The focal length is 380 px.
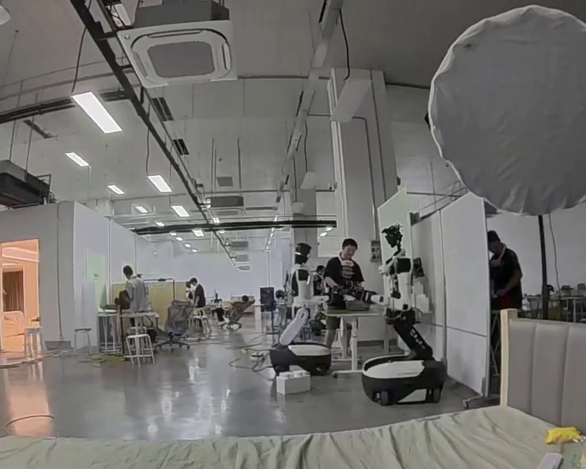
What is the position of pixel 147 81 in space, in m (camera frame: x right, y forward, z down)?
(-1.471, 3.666, -1.671)

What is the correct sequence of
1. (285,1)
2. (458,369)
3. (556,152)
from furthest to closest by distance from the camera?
(285,1), (458,369), (556,152)

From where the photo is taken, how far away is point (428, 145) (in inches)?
287.07

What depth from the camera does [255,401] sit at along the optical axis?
3210 millimetres

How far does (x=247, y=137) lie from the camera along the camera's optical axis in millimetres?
8427

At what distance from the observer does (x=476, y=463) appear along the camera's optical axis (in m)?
0.825

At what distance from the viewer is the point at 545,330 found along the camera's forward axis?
1.099 m

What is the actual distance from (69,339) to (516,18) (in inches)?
289.97

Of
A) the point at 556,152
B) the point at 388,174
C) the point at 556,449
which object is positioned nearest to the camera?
the point at 556,449

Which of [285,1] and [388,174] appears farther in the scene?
[388,174]

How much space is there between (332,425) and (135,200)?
6.728 metres

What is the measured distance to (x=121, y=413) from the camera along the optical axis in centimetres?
284.6

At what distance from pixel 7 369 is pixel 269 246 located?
5.336m

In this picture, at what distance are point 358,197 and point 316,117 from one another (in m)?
2.237

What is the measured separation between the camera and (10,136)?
20.212 ft

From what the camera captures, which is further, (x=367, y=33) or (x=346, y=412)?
(x=367, y=33)

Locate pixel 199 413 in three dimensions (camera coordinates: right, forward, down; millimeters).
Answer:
(-792, 2891, 1495)

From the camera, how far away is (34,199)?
6.427m

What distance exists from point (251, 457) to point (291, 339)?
3412 mm

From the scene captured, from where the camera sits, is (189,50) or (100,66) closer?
(189,50)

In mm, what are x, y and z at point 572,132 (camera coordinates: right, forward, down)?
(1041, 1170, -431)

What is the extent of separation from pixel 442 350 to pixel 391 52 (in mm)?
4907

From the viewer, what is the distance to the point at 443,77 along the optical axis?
1.277 metres
